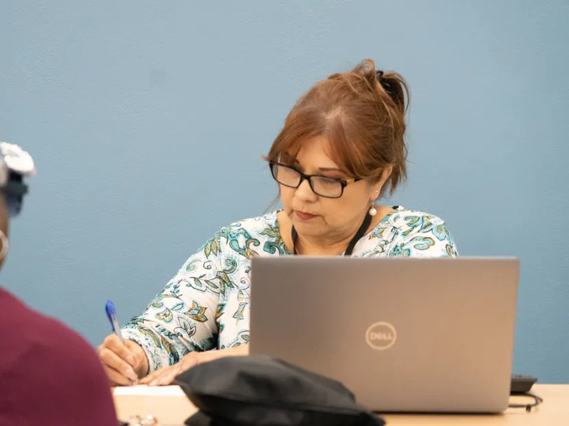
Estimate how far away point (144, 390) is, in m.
3.883
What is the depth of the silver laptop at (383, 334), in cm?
360.6
